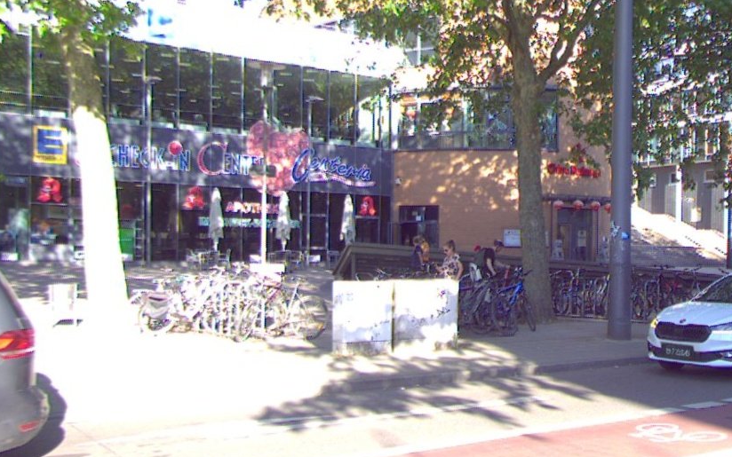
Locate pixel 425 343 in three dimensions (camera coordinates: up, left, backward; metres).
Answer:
(-1.66, -0.92, -13.14)

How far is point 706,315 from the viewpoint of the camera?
1118 cm

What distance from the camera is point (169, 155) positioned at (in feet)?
138

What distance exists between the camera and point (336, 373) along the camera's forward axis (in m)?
10.8

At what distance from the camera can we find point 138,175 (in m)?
41.5

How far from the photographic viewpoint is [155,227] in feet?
137

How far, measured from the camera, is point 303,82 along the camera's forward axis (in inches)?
2017

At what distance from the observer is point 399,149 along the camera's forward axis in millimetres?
47290

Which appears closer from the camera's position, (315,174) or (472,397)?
(472,397)

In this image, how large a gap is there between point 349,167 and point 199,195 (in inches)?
310

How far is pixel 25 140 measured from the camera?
39.4 meters

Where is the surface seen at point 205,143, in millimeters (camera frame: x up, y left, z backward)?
(3777, 7196, -42863)

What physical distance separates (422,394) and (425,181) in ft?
121

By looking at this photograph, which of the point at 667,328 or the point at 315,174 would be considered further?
the point at 315,174

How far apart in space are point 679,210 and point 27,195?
53553mm

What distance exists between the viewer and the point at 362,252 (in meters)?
30.2

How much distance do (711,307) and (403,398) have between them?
4.60m

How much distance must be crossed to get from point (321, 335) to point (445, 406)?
622 centimetres

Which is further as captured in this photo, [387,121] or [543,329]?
[387,121]

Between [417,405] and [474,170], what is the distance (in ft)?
120

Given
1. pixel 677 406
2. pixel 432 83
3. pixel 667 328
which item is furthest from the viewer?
pixel 432 83

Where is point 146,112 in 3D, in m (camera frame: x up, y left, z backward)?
(4.82, 9.28, -40.58)

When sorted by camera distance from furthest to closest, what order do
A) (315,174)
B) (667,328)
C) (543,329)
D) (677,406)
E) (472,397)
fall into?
1. (315,174)
2. (543,329)
3. (667,328)
4. (472,397)
5. (677,406)
